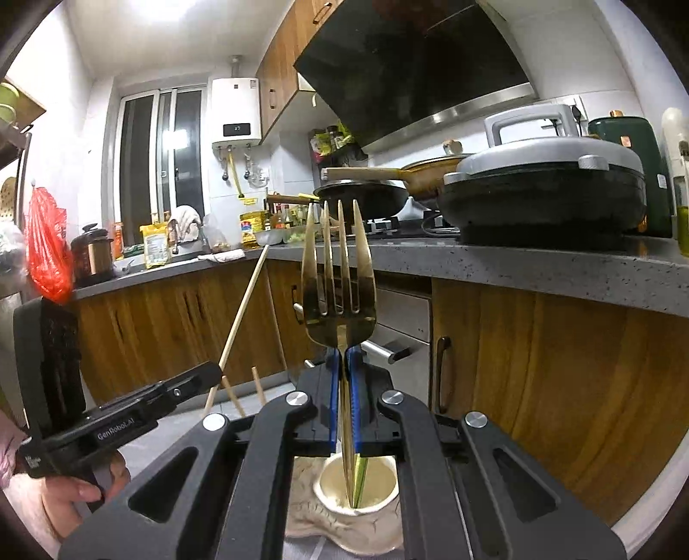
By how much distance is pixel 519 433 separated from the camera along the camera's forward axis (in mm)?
263

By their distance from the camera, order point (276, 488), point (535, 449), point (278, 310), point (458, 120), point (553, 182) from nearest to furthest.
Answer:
point (276, 488) → point (553, 182) → point (535, 449) → point (458, 120) → point (278, 310)

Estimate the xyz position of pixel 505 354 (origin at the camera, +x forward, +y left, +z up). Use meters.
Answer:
(0.284, -0.210, -0.091)

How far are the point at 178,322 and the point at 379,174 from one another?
44.55 inches

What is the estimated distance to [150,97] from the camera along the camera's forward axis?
4.274 feet

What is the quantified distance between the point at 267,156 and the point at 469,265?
184.0 centimetres

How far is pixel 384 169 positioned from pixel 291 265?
0.516 m

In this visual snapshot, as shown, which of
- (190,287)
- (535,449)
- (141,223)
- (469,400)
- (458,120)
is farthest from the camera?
(141,223)

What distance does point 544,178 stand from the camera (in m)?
0.160

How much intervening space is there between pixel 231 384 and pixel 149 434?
58.0 cm

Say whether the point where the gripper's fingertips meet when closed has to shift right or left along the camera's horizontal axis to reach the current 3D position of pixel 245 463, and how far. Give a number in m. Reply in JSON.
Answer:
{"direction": "left", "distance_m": 0.025}

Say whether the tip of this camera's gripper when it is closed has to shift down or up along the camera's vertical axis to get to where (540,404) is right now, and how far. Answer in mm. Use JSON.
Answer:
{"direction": "down", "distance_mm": 116}

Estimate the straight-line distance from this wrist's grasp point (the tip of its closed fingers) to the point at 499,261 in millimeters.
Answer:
214

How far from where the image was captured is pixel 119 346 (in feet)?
3.120

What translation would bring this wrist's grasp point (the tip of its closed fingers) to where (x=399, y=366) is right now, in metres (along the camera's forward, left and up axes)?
(0.365, -0.113, -0.127)

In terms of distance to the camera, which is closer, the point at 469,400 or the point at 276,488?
the point at 276,488

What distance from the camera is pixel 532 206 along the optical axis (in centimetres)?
18.3

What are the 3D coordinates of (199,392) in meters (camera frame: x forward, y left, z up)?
(0.156, 0.100, -0.077)

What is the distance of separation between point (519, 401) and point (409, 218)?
956mm

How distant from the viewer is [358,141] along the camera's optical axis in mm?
1194

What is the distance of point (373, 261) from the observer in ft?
1.495

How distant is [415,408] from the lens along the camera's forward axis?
0.075 meters

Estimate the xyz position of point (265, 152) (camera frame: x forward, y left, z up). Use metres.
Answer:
(1.720, 0.556, 0.953)

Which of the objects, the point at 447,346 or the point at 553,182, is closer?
the point at 553,182

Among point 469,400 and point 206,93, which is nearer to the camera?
point 469,400

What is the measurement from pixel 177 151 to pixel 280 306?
1.518 metres

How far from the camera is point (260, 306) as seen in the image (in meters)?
1.328
